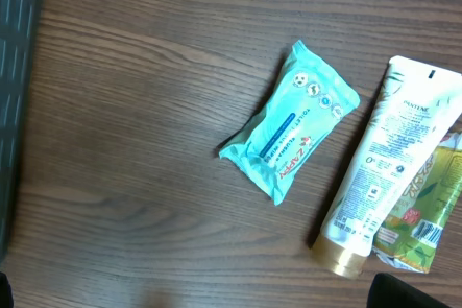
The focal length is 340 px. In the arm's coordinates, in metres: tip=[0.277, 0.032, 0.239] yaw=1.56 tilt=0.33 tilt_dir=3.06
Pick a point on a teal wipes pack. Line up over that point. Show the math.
Teal wipes pack: pixel (289, 120)
Going straight down, the gripper lands at: (177, 174)
Gap right in the picture ≈ 0.100 m
Gap up in the picture ≈ 0.054 m
Picture right, in the arm's axes = (cos(yaw), sin(yaw)) = (cos(1.56), sin(1.56)) = (0.011, 1.000)
Picture up, in the arm's axes = (-sin(yaw), cos(yaw)) = (-1.000, 0.011)
Move = gap right * picture right + gap up * picture up = 0.100 * (0.011, 1.000) + 0.054 * (-1.000, 0.011) = (-0.053, 0.101) m
Goal = tip + move = (0.277, 0.032) + (-0.053, 0.101) = (0.224, 0.133) m
Length of the move = sqrt((-0.053)^2 + 0.101^2) = 0.114 m
Lined up before the move (within 0.02 m)? 0.114 >= 0.02, so no
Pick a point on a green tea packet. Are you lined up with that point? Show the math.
Green tea packet: pixel (428, 196)
Going straight down, the gripper lands at: (177, 174)
Gap right in the picture ≈ 0.224 m
Gap up in the picture ≈ -0.013 m
Picture right, in the arm's axes = (cos(yaw), sin(yaw)) = (cos(1.56), sin(1.56)) = (0.011, 1.000)
Picture up, in the arm's axes = (-sin(yaw), cos(yaw)) = (-1.000, 0.011)
Move = gap right * picture right + gap up * picture up = 0.224 * (0.011, 1.000) + (-0.013) * (-1.000, 0.011) = (0.015, 0.224) m
Goal = tip + move = (0.277, 0.032) + (0.015, 0.224) = (0.292, 0.256) m
Length of the move = sqrt(0.015^2 + 0.224^2) = 0.225 m
Lined up (within 0.02 m)? 0.225 >= 0.02, so no
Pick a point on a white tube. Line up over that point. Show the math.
White tube: pixel (386, 151)
Going straight down, the gripper lands at: (177, 174)
Gap right in the picture ≈ 0.191 m
Gap up in the picture ≈ 0.027 m
Picture right, in the arm's axes = (cos(yaw), sin(yaw)) = (cos(1.56), sin(1.56)) = (0.011, 1.000)
Picture up, in the arm's axes = (-sin(yaw), cos(yaw)) = (-1.000, 0.011)
Move = gap right * picture right + gap up * picture up = 0.191 * (0.011, 1.000) + 0.027 * (-1.000, 0.011) = (-0.025, 0.191) m
Goal = tip + move = (0.277, 0.032) + (-0.025, 0.191) = (0.252, 0.223) m
Length of the move = sqrt((-0.025)^2 + 0.191^2) = 0.193 m
Lined up before the move (within 0.02 m)? 0.193 >= 0.02, so no
